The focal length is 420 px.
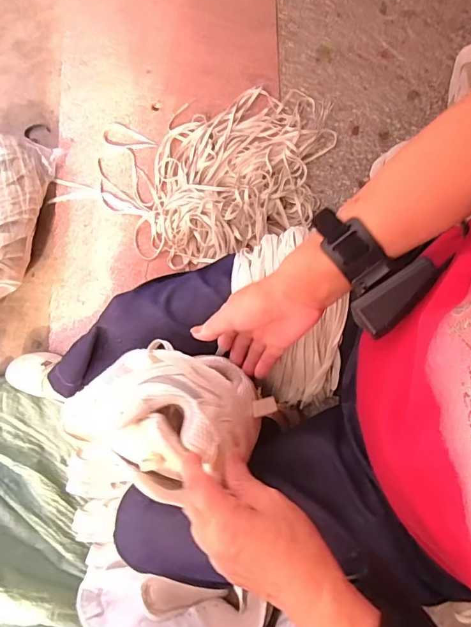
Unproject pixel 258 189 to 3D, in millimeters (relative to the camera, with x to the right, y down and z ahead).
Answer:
(47, -258, 865)

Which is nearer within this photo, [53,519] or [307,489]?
[307,489]

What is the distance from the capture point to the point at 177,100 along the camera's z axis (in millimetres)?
937

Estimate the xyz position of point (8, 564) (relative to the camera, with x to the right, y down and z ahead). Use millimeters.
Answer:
(-398, 438, 762)

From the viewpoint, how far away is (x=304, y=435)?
1.511ft

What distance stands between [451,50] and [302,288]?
3.170ft

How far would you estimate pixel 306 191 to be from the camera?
0.89 meters

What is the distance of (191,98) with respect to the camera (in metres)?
0.94

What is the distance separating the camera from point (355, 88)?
37.11 inches

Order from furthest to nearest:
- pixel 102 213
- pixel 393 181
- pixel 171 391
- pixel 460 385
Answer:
pixel 102 213 > pixel 171 391 > pixel 393 181 > pixel 460 385

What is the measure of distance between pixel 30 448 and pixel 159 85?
32.25 inches

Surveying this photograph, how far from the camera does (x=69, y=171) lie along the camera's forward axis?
3.023ft

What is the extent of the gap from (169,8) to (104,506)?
108.8 cm

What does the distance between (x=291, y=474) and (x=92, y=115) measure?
0.88 meters

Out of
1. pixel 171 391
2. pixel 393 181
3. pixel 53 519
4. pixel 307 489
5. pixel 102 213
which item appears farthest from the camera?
pixel 102 213

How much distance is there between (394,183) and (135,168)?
0.73 m

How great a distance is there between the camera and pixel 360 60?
37.64 inches

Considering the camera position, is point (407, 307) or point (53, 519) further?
point (53, 519)

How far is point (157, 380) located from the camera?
14.00 inches

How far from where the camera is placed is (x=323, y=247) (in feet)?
1.07

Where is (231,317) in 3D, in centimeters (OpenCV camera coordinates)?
(-0.4, 0.3, 36.0)

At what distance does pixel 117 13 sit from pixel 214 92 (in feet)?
1.01
